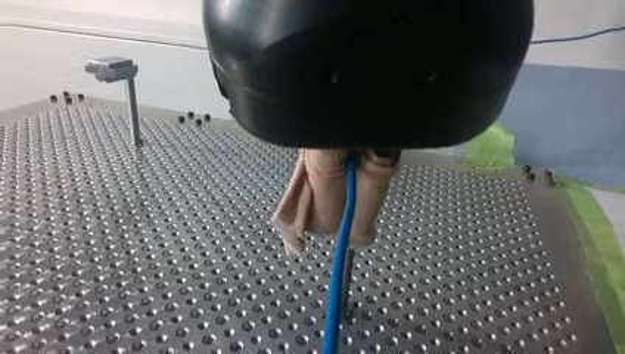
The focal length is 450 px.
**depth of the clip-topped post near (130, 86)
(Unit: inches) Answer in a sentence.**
The distance from the camera to the clip-topped post near (130, 86) is 22.9 inches.

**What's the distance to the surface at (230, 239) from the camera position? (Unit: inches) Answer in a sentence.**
The distance between the lens and the surface at (230, 239) is 16.9 inches.

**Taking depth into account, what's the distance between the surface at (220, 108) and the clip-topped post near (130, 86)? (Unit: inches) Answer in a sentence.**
The vector from the surface at (220, 108) to the clip-topped post near (130, 86) has a length of 25.5 inches.

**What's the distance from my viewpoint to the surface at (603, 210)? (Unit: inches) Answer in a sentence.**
The distance from the camera to the surface at (603, 210) is 22.6 inches.

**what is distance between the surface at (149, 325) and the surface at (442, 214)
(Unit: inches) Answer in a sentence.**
Measured point to point, the surface at (149, 325) and the surface at (442, 214) are 13.2 inches apart.

